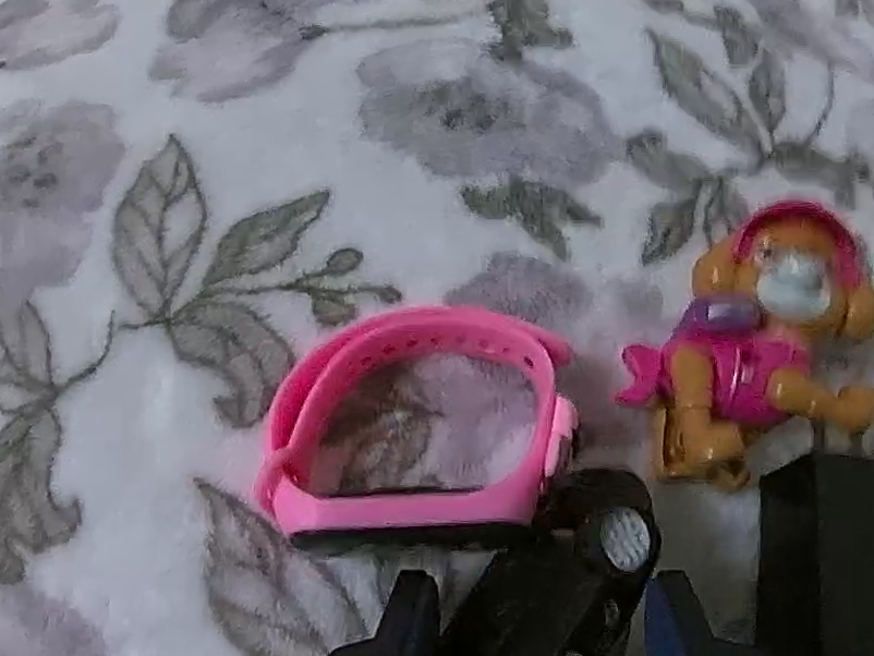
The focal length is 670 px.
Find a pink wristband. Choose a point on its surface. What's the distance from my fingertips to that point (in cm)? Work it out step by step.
Where the fingertips would meet: at (533, 593), depth: about 13.1 cm
Pink wristband: at (402, 336), depth: about 13.9 cm
Ahead = object depth - fingertip depth = 13.9 - 13.1 = 0.8 cm
Right of the fingertips: about -2.8 cm
Down from the fingertips: about -5.2 cm
Total distance = sqrt(ahead^2 + right^2 + down^2) = sqrt(0.8^2 + (-2.8)^2 + (-5.2)^2) = 6.0 cm
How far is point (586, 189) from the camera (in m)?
0.18
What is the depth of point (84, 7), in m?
0.16
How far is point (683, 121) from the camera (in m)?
0.19
